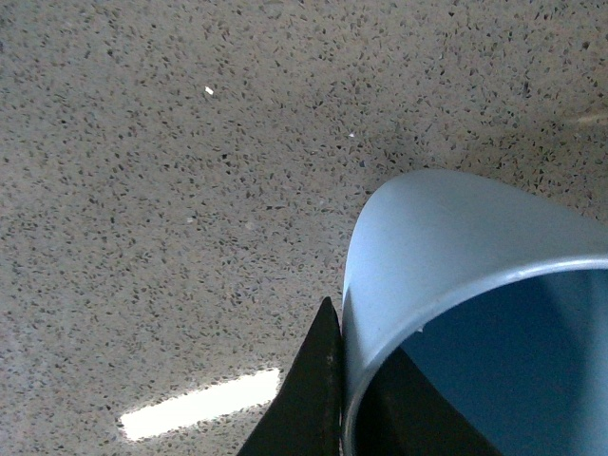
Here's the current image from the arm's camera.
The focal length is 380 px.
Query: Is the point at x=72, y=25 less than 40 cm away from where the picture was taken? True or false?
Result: True.
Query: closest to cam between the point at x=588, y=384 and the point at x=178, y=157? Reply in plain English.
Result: Checking the point at x=588, y=384 against the point at x=178, y=157, the one with less depth is the point at x=588, y=384.
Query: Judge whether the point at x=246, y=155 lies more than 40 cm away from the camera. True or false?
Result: False.
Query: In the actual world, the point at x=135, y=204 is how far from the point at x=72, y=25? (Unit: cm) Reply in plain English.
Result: Between the point at x=135, y=204 and the point at x=72, y=25, the distance is 8.7 cm.
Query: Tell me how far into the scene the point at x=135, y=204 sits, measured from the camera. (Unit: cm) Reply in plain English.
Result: The point at x=135, y=204 appears at a camera distance of 18.7 cm.
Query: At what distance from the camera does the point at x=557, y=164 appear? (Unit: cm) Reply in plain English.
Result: Looking through the camera, the point at x=557, y=164 is about 17.9 cm away.
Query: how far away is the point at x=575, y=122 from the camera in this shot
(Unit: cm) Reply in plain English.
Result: Relative to the camera, the point at x=575, y=122 sits at a depth of 17.6 cm.
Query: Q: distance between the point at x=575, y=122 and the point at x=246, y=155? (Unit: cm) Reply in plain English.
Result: The point at x=575, y=122 and the point at x=246, y=155 are 15.5 cm apart.
